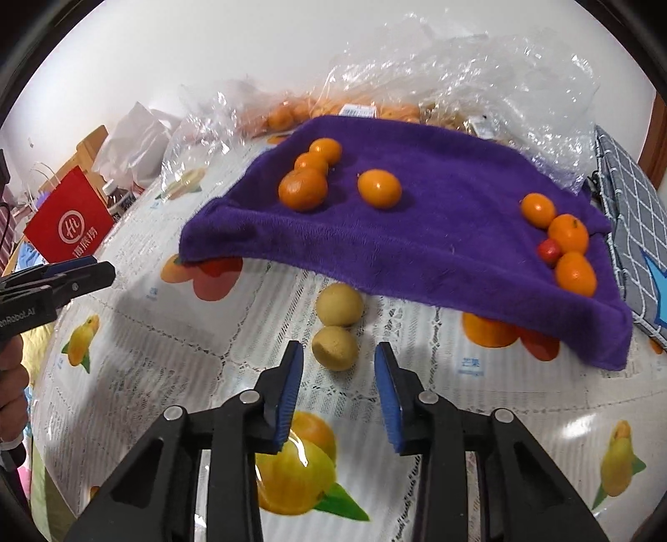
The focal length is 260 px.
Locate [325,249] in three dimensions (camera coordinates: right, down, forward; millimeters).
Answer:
(-8, -22, 160)

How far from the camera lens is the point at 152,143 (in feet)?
1.217

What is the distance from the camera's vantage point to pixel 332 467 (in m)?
0.107

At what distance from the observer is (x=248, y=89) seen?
0.296 metres

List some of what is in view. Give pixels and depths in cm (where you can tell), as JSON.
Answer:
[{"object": "purple towel", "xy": [417, 233], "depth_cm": 18.8}, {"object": "small red fruit", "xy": [548, 251], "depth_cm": 15.0}, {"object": "grey checked cushion", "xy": [630, 217]}]

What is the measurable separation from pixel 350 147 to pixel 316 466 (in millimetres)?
303

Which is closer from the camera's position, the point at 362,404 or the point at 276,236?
the point at 362,404

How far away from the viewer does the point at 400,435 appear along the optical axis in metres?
0.066

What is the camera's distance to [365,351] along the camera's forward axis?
146 mm

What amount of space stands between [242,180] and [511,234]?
0.236 metres

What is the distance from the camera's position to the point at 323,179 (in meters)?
0.202

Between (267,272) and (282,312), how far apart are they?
3.7 centimetres

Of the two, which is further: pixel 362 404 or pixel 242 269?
pixel 242 269

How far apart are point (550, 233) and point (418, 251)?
0.140 meters

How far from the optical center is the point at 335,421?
0.123 m

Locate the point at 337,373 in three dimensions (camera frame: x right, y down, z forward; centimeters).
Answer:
(-0.1, 5.0, 13.9)

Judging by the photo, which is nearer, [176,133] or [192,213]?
[192,213]

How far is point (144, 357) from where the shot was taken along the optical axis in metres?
0.148
